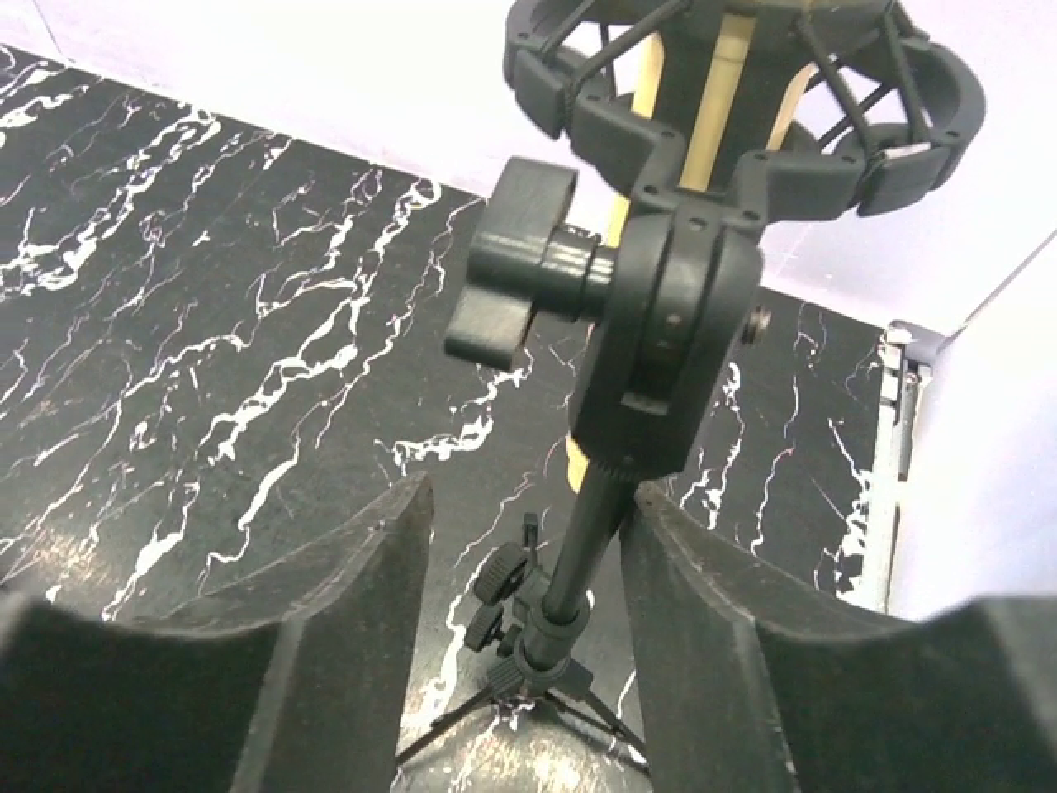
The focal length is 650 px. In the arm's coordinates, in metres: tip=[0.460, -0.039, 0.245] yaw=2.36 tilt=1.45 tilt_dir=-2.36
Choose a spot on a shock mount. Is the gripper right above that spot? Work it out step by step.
Shock mount: pixel (666, 296)
Going straight down, the gripper lands at: (522, 489)
Offset right in the image: about 0.014 m
Offset up in the image: about -0.009 m, after correcting for the viewing angle (in raw pixels, the point is above the landing spot)
Image right, in the arm's axes = (cos(yaw), sin(yaw)) = (cos(2.36), sin(2.36)) = (-0.710, 0.704)
Image up, in the arm's axes = (-sin(yaw), cos(yaw)) = (-0.704, -0.710)
Move = offset right * image right + offset up * image up = 0.014 * (-0.710, 0.704) + (-0.009) * (-0.704, -0.710) = (-0.004, 0.016) m
New position = tip + move = (0.460, -0.039) + (-0.004, 0.016) = (0.456, -0.023) m
Length of the move = sqrt((-0.004)^2 + 0.016^2) = 0.016 m
Lined up (within 0.02 m)? 0.016 < 0.02, so yes
